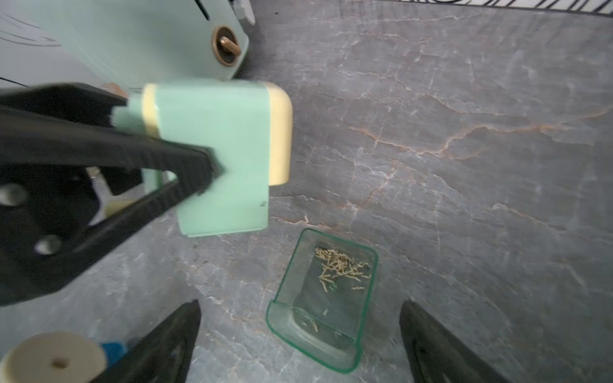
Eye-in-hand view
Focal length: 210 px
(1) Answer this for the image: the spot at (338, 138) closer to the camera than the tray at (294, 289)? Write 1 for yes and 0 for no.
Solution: 0
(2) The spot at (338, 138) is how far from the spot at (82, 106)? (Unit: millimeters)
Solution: Roughly 181 millimeters in a straight line.
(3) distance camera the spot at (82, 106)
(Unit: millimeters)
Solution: It's roughly 123 millimeters from the lens.
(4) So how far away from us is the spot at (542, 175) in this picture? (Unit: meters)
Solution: Estimated at 0.138 meters.
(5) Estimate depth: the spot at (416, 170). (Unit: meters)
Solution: Estimated at 0.167 meters.
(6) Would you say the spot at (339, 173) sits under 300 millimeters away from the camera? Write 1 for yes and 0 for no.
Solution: 1
